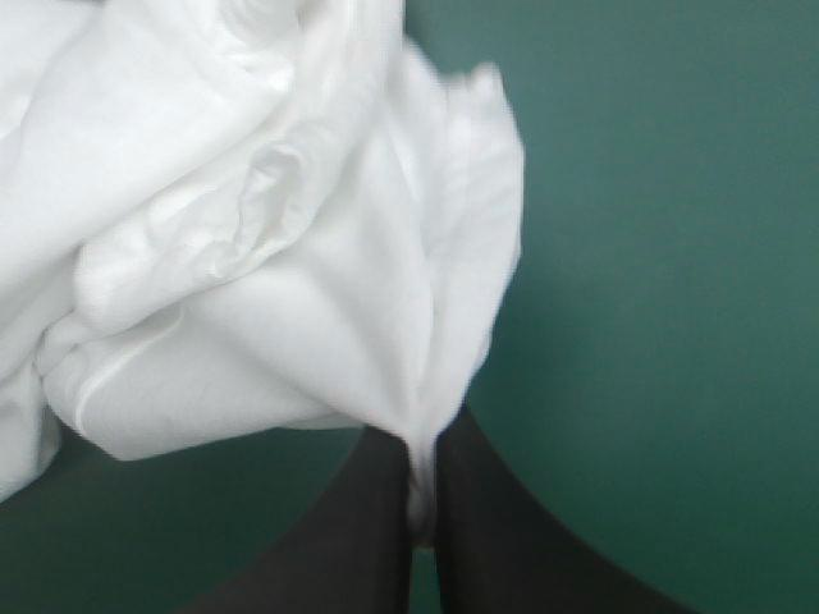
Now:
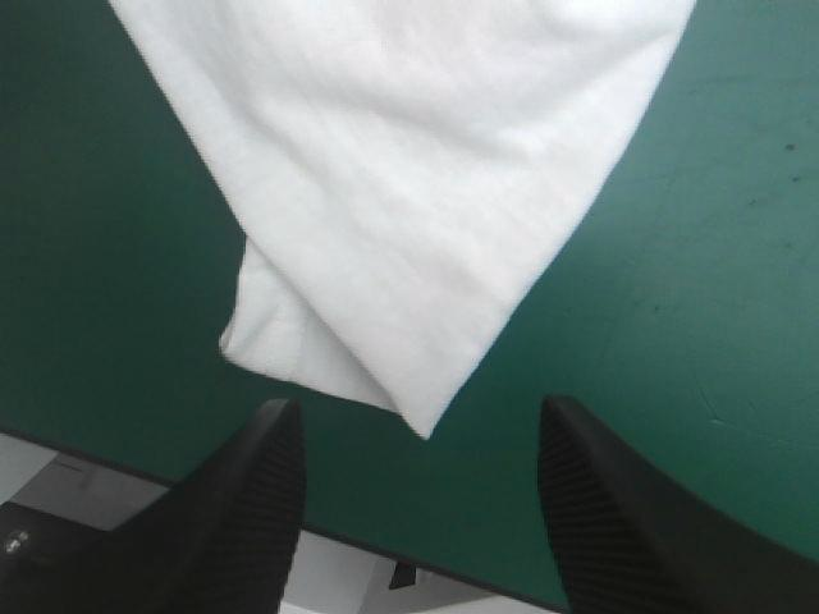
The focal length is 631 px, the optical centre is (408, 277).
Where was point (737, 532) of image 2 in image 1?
on the gripper
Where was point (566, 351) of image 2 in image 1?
out of view
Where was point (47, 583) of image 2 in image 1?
on the gripper
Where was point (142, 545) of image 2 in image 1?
on the gripper
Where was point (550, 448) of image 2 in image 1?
on the gripper
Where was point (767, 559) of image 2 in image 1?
on the gripper
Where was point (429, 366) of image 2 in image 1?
out of view
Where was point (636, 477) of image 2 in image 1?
on the gripper
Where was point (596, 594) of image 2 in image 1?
on the gripper
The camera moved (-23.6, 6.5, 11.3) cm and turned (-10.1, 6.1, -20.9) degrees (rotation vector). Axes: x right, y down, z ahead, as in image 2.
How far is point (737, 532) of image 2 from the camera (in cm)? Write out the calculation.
Match in image 1: it moves with the camera, so can't triangulate
Depth ≈ 7.4 cm
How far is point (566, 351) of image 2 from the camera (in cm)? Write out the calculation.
Match in image 1: out of view, so can't triangulate
Depth ≈ 16.7 cm
